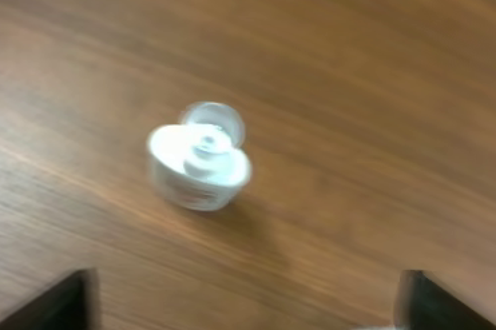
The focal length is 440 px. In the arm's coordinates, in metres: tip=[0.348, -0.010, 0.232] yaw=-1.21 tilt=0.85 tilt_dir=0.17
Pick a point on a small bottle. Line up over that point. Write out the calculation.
Small bottle: at (201, 170)
Spot straight below the gripper: (176, 303)
Gap right in the picture ≈ 0.003 m
Gap up in the picture ≈ 0.070 m
Picture right, in the arm's axes = (cos(yaw), sin(yaw)) = (cos(-1.21), sin(-1.21)) = (0.353, -0.936)
Picture up, in the arm's axes = (-sin(yaw), cos(yaw)) = (0.936, 0.353)
Move = gap right × picture right + gap up × picture up = 0.003 × (0.353, -0.936) + 0.070 × (0.936, 0.353) = (0.067, 0.022) m
New position = tip + move = (0.348, -0.010) + (0.067, 0.022) = (0.415, 0.012) m
Distance to move = √(0.067² + 0.022²) = 0.071 m
Lined up before moving (within 0.02 m)? 0.071 ≥ 0.02, so no
